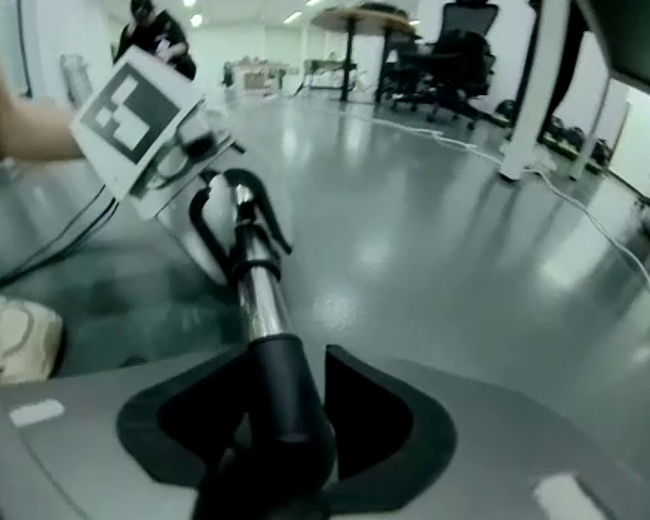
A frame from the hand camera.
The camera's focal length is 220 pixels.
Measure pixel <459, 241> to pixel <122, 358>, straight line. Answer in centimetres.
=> about 44.6cm
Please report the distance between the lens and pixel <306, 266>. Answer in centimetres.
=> about 26.2cm
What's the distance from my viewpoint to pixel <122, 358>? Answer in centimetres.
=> about 15.0cm
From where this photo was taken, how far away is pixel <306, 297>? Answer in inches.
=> about 9.0in
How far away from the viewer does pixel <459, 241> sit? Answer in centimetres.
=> about 32.9cm
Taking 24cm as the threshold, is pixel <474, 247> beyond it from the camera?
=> yes
